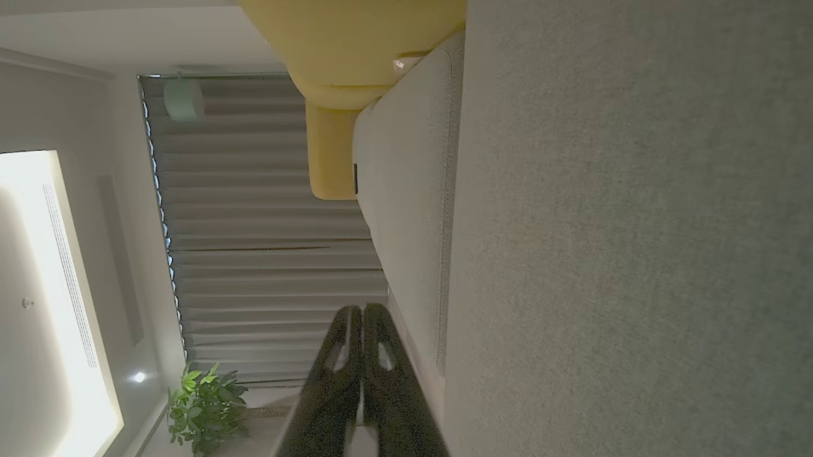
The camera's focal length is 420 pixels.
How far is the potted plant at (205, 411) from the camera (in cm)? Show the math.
Actual size ~ 73.5 cm
Opposite edges: (171, 441), (239, 384)
Size in the image = sqrt((239 - 171)**2 + (441 - 384)**2) = 89 px
Depth = focal length * actual size / size in the image = 420 * 73.5 / 89 = 346.9 cm
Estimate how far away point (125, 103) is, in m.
3.521
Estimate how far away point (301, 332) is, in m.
4.330
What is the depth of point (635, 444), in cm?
16.3
